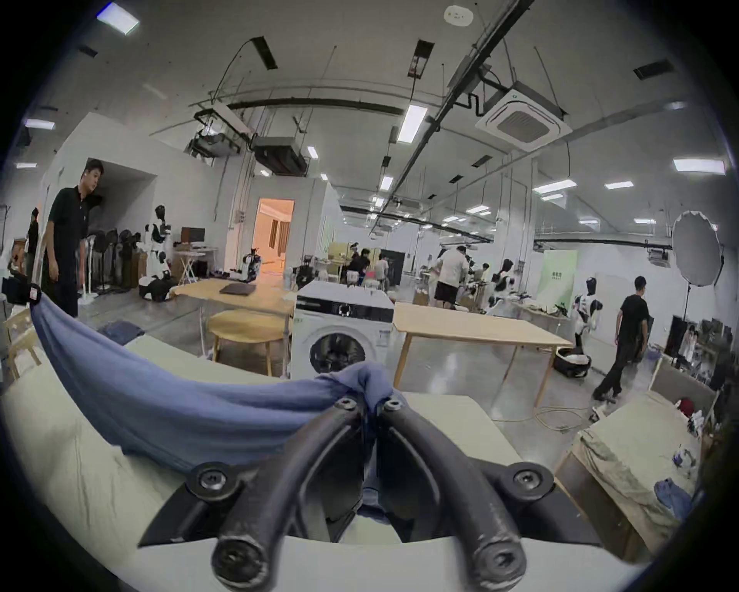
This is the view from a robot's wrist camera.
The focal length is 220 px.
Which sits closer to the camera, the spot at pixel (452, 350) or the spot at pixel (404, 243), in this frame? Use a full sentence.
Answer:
Of the spot at pixel (452, 350) and the spot at pixel (404, 243), the lower depth value goes to the spot at pixel (452, 350).
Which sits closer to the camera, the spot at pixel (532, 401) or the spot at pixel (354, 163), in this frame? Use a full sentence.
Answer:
Of the spot at pixel (532, 401) and the spot at pixel (354, 163), the lower depth value goes to the spot at pixel (532, 401).
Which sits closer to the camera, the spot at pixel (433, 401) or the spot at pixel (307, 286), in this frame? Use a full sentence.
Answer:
Of the spot at pixel (433, 401) and the spot at pixel (307, 286), the lower depth value goes to the spot at pixel (433, 401).
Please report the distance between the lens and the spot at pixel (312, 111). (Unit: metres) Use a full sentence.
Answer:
The camera sees the spot at pixel (312, 111) at a depth of 4.66 meters.
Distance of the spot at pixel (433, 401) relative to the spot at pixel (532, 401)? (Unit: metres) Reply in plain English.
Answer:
Straight-line distance, the spot at pixel (532, 401) to the spot at pixel (433, 401): 1.86 meters.
